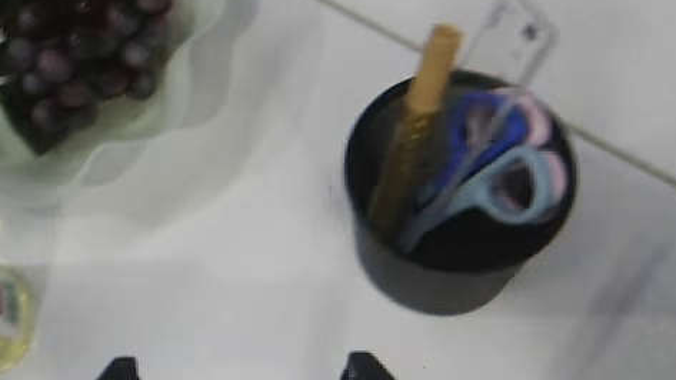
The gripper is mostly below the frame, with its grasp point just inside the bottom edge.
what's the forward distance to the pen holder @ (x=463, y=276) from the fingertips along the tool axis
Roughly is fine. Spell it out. one hundred eighteen millimetres
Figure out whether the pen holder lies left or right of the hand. right
